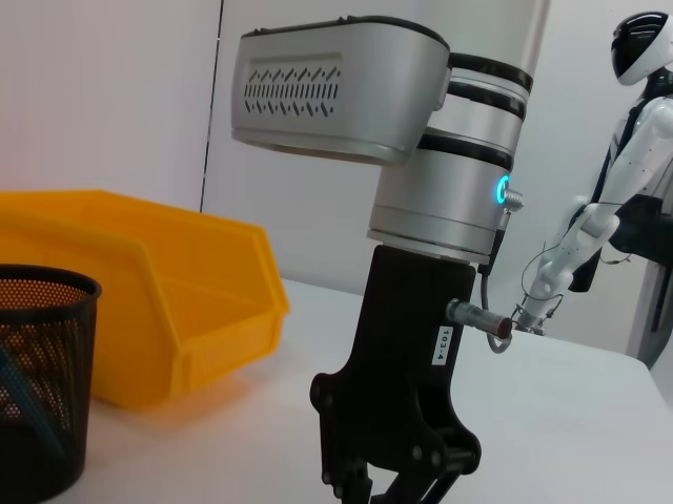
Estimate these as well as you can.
> How far is it from the spot at <613, 69> over to the spot at <590, 318> (meters)? Reply in plain English.
Roughly 0.86 m in a straight line.
> Camera distance of the spot at <302, 407> (meters)? Reply in plain English.
I'd estimate 0.48 m.
> Is the spot at <590, 318> nearer to the point the photo was taken from than the spot at <315, 436>? Write 1 for yes and 0 for no.
0
> Next, the distance between the spot at <302, 407> and the spot at <568, 86>. (Unit: meters) Reply in plain English.
Around 1.99 m, point to point.
> Depth to the spot at <568, 86>, please. (Unit: meters) Reply in plain English.
It's roughly 2.16 m from the lens.
